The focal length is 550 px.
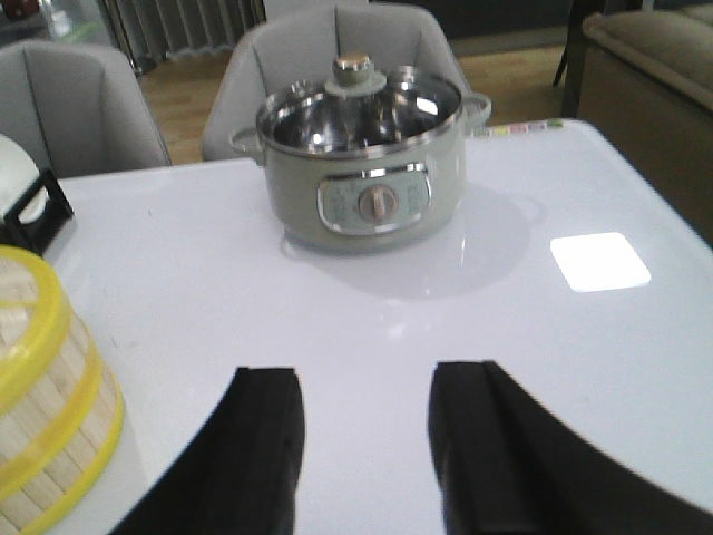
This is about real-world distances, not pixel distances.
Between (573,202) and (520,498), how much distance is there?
661 millimetres

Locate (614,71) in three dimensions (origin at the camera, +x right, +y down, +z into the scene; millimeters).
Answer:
(682, -477, 1444)

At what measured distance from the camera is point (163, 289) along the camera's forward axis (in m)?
0.63

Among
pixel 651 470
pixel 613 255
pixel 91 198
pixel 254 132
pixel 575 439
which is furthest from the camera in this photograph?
pixel 91 198

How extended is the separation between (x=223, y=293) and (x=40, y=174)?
31.7 centimetres

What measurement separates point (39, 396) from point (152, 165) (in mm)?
588

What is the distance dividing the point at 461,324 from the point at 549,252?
0.15 m

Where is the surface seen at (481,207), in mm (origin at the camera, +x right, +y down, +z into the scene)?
(162, -59, 691)

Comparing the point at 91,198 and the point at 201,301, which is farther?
the point at 91,198

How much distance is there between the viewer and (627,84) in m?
1.38

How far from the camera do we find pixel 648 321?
1.705 ft

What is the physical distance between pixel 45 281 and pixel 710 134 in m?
1.20

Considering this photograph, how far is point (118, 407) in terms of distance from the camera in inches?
18.93

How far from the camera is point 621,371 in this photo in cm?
47.7

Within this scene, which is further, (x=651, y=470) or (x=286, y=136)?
(x=286, y=136)

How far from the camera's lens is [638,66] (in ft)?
4.40

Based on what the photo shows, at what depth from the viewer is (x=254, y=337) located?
55.4 centimetres

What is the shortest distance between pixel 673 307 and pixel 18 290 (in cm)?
57.3

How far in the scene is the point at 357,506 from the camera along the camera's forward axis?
40.2cm

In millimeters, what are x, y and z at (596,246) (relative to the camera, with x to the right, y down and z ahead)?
(270, -9, 611)

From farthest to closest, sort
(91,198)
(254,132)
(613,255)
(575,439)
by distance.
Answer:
(91,198) → (254,132) → (613,255) → (575,439)

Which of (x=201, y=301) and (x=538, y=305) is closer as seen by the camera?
(x=538, y=305)

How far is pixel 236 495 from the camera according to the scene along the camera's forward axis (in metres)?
0.07
